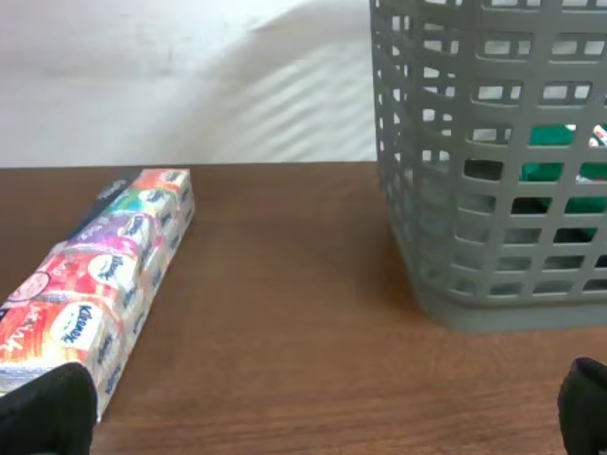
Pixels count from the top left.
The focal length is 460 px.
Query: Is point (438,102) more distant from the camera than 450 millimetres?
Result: nope
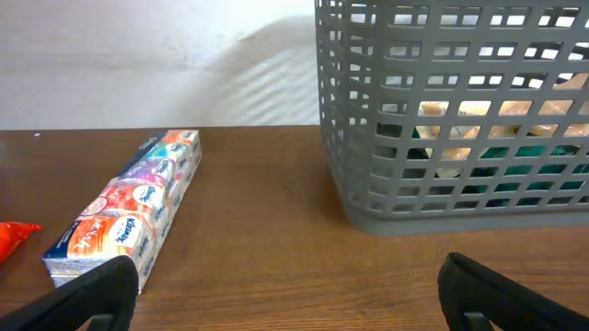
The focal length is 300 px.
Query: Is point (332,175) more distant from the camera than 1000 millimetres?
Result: nope
